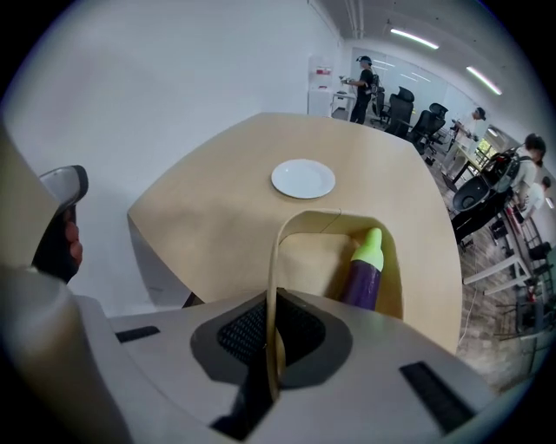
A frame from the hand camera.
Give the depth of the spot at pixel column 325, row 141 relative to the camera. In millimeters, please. Approximately 427 millimeters
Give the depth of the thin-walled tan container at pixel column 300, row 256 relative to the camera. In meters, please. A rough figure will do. Approximately 0.17 meters
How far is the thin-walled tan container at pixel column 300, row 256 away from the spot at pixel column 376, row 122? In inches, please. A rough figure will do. Approximately 188 inches
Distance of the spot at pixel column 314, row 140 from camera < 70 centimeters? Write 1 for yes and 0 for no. 1
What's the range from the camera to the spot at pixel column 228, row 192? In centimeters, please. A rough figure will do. Approximately 30 centimeters
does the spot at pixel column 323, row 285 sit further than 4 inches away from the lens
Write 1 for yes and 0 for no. 1
